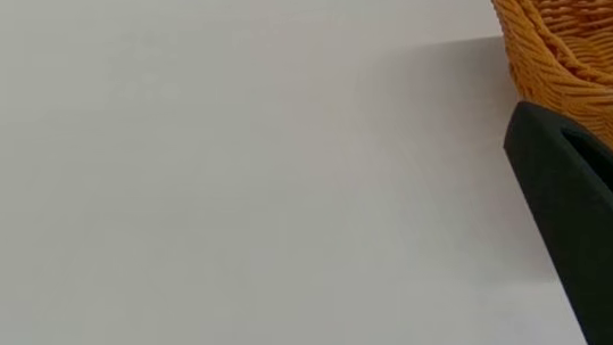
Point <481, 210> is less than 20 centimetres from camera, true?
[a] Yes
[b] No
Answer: [b]
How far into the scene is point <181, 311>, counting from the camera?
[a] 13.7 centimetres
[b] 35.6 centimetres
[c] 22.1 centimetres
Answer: [b]
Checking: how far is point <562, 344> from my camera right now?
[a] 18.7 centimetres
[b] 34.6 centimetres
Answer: [b]
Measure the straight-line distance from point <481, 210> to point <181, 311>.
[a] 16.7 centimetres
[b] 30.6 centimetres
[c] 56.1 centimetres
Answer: [a]
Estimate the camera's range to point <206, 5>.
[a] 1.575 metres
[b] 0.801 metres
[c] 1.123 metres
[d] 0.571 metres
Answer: [d]
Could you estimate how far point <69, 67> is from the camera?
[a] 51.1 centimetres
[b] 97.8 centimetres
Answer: [a]
